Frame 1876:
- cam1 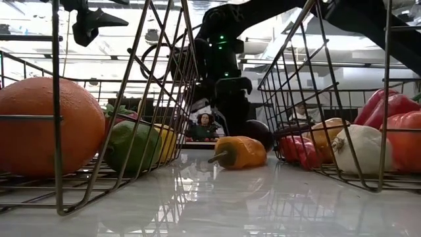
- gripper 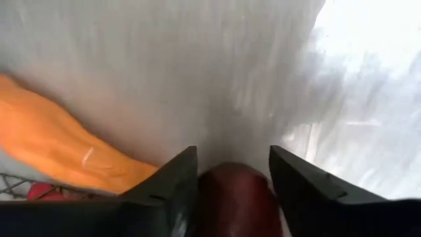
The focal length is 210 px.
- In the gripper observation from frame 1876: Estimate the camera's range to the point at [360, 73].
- 9.8 cm
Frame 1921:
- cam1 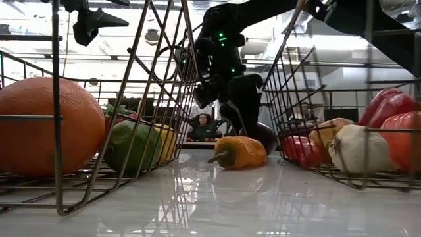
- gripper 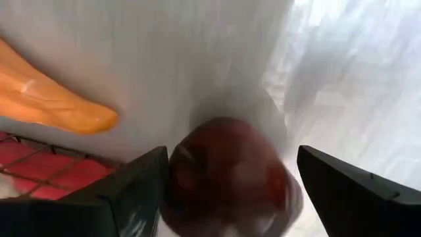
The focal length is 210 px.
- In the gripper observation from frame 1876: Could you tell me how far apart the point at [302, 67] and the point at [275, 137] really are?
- 4.1 cm
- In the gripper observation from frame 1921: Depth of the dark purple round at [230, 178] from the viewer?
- 9.4 cm
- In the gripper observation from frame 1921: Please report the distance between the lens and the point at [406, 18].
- 9.8 cm
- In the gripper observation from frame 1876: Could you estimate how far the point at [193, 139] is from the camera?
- 13.2 cm
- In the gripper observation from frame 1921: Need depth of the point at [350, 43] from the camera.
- 10.6 cm
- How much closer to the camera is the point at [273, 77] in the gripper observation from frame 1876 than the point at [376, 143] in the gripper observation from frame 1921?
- 2.9 cm
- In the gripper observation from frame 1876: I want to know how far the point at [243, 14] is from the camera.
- 9.6 cm
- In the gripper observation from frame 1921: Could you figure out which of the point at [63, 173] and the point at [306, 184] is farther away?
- The point at [63, 173]
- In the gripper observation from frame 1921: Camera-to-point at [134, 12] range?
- 11.2 cm
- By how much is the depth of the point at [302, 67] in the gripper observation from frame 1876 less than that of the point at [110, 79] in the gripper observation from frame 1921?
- 3.3 cm
